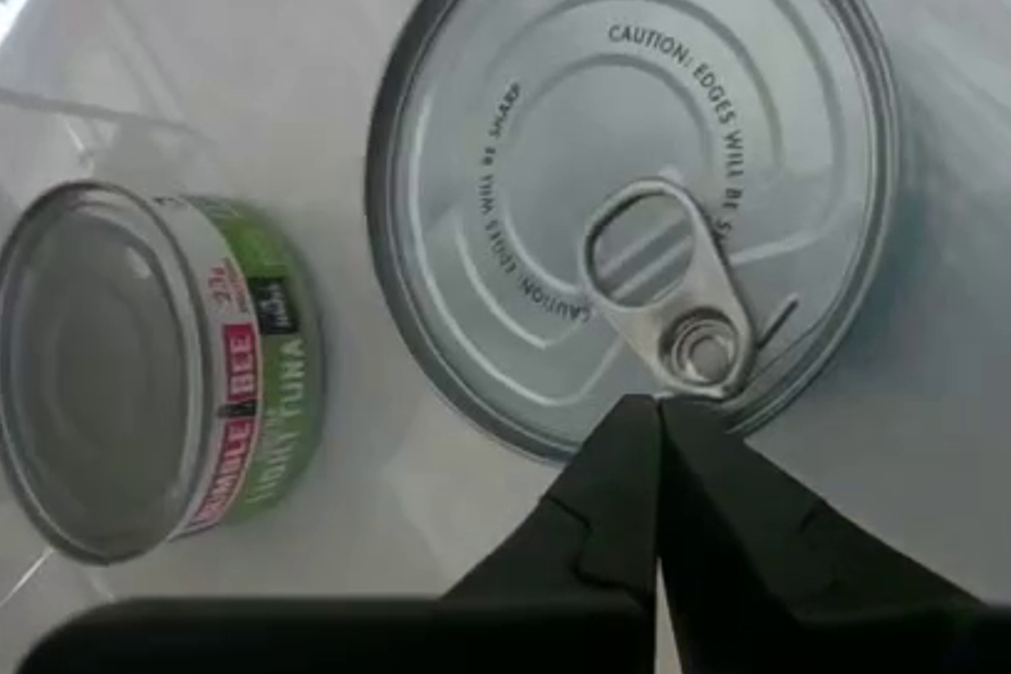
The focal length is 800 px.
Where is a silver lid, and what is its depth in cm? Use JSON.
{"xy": [92, 310], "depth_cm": 17.1}
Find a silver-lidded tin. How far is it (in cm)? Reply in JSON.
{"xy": [643, 40], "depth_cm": 11.0}
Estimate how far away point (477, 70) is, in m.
0.121
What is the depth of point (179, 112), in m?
0.206
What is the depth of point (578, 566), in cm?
6.1
